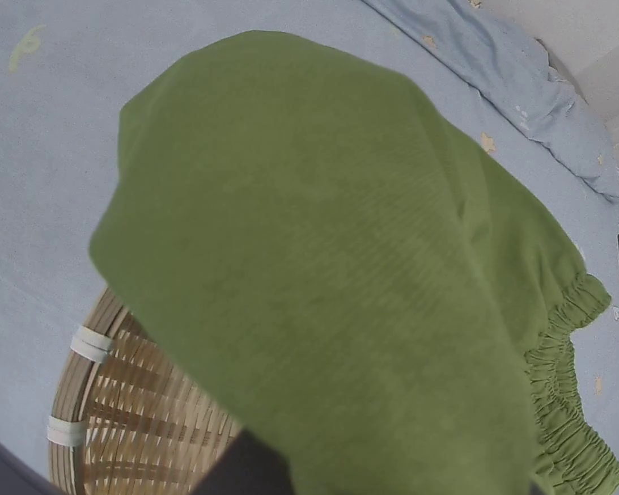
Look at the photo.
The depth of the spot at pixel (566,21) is 805 millimeters.
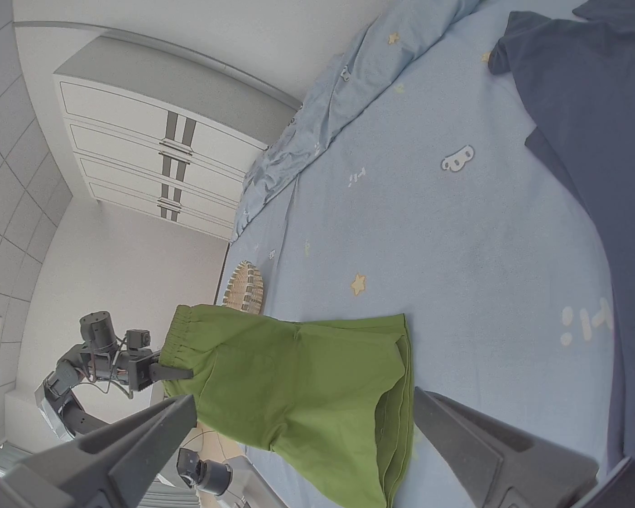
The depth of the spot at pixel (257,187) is 1043 millimeters.
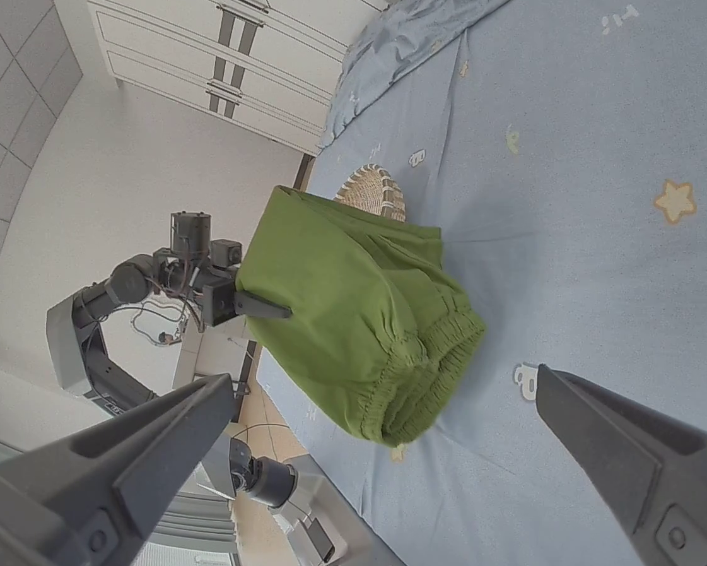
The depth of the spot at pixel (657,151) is 198 millimeters.
